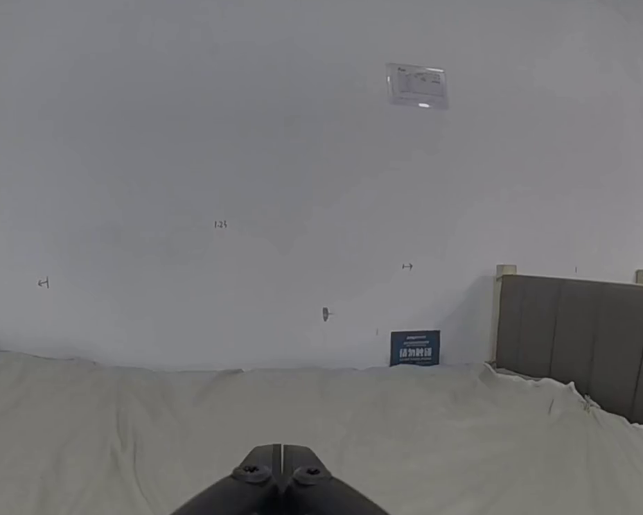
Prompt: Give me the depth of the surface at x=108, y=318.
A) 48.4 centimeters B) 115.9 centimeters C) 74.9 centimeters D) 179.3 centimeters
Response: B)

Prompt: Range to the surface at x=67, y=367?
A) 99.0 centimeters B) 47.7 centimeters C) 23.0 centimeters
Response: A)

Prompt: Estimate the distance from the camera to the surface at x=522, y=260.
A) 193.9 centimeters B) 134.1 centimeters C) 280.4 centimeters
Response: B)

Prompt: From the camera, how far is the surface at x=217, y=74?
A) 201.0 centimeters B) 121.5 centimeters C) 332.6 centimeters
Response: B)

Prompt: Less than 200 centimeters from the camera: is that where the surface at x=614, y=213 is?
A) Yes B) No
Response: A)

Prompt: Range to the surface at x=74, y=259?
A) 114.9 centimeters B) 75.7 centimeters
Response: A)

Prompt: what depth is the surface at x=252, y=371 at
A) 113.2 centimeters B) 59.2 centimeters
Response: A)

